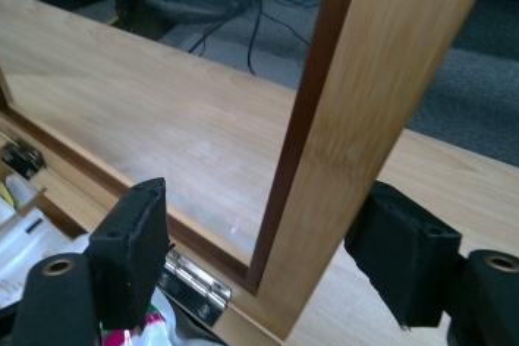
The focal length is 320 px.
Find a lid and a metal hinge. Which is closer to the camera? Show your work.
Lid: at (267, 154), depth ≈ 27.4 cm
Metal hinge: at (198, 292), depth ≈ 14.3 cm
Compare the depths: 14.3 < 27.4
Closer to the camera: metal hinge
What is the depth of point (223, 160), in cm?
27.4
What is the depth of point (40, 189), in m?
0.180
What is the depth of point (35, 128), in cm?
18.8
